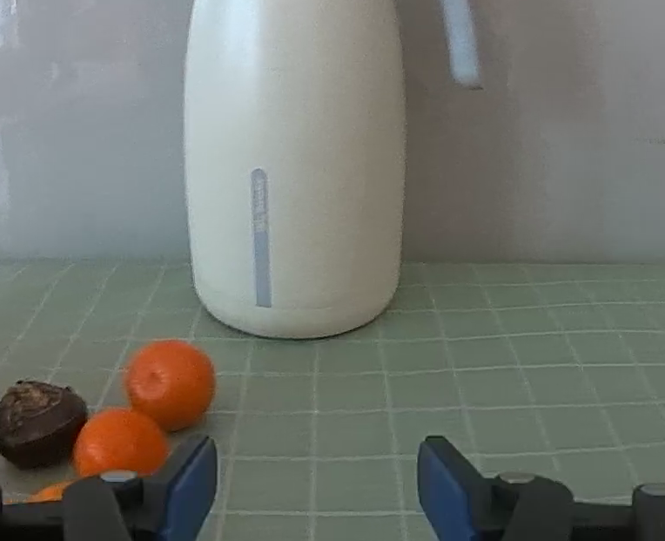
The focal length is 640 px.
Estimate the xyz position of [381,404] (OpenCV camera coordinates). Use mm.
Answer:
(24, 66, 317)

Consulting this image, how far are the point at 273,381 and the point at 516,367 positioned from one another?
0.133m

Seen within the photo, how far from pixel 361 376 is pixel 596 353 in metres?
0.140

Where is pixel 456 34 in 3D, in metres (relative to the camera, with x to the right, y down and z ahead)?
(0.065, -0.123, 0.319)

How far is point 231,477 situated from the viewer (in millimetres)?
269

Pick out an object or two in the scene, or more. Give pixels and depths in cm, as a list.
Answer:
- dark fruit (39, 423): 26.0 cm
- green gridded mat (594, 402): 31.5 cm
- oranges (170, 382): 27.9 cm

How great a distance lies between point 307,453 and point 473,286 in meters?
0.196

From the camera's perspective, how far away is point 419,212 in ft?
1.564

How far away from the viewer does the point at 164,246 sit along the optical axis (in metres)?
0.490

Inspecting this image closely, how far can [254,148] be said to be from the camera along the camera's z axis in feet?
1.073

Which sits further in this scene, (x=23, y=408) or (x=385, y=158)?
(x=385, y=158)

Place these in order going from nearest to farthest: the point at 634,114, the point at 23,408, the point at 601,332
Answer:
1. the point at 23,408
2. the point at 601,332
3. the point at 634,114

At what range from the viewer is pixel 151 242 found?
19.26 inches

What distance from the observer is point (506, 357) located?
355mm

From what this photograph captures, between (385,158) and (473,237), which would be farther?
(473,237)

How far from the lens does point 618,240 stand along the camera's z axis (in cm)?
48.3

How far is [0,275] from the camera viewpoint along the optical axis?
0.444 m

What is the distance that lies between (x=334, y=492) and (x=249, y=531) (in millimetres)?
41
